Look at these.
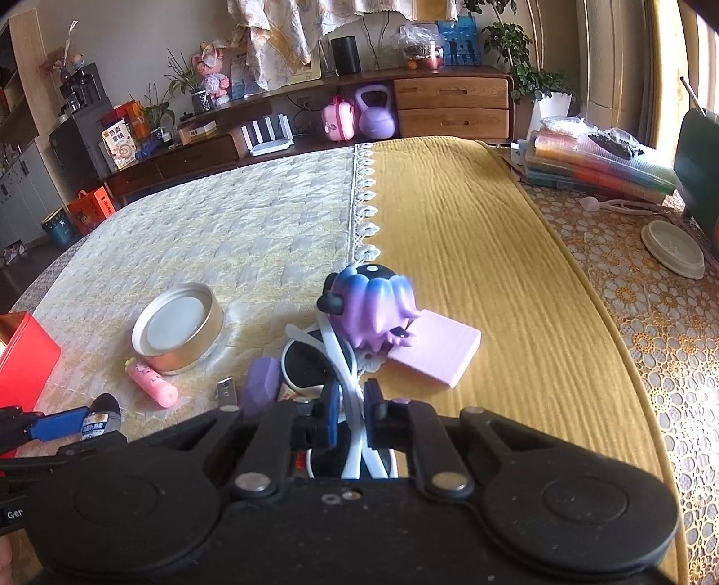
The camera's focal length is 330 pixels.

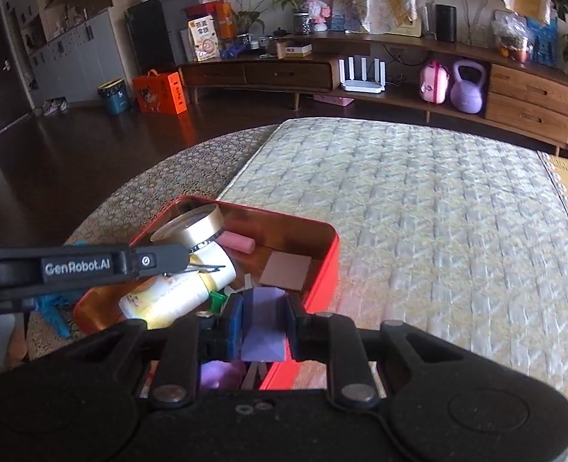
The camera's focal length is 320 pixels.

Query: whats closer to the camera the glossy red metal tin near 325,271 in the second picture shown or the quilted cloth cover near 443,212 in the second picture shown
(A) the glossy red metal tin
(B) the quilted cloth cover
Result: A
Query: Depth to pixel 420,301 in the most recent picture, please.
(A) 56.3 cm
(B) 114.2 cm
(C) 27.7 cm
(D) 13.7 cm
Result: C
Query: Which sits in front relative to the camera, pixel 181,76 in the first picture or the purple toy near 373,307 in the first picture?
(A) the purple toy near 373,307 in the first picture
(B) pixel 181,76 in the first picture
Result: A
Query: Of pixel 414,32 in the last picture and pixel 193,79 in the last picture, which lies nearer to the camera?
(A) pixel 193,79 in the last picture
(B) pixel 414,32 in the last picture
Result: B
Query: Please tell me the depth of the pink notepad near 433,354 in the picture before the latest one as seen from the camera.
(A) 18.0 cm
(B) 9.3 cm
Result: A
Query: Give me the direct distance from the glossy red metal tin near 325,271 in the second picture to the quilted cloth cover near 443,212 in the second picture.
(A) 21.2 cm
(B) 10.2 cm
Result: A
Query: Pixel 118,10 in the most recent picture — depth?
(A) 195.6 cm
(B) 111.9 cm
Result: A
